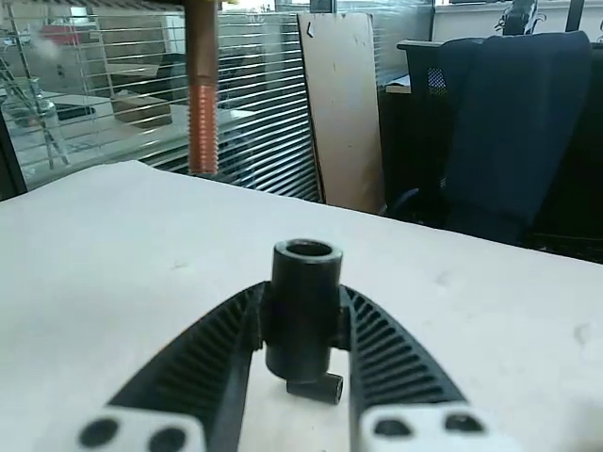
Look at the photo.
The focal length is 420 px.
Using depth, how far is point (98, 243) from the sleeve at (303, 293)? Between point (98, 243) and the sleeve at (303, 293), the distance is 0.444 m.
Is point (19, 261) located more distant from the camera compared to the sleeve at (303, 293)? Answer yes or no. Yes
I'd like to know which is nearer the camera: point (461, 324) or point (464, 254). Comparing point (461, 324) and point (464, 254), the smaller distance from the camera belongs to point (461, 324).
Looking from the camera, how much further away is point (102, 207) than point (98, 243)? Seen from the camera, point (102, 207) lies further off than point (98, 243) by about 0.100 m.
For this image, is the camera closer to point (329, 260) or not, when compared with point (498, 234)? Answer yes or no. Yes
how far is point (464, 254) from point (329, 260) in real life Measured point to point, point (329, 260) and point (464, 254) are 0.363 m apart.
